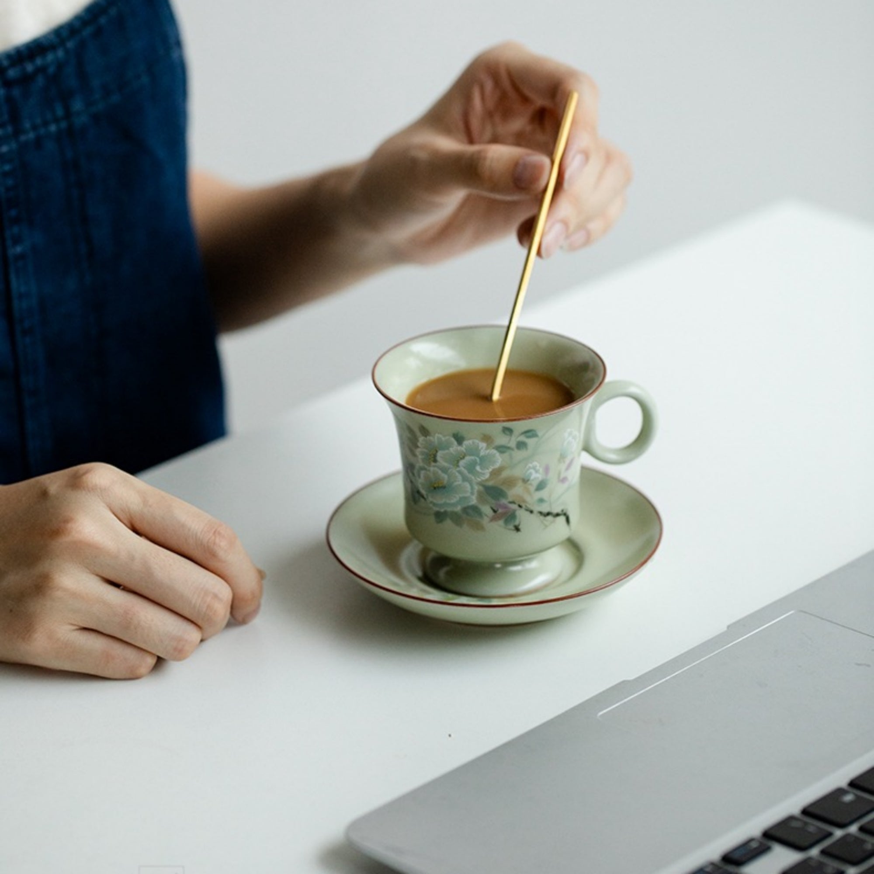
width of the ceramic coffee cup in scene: 99 mm
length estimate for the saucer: 122 mm
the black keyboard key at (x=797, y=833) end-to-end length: 19 mm
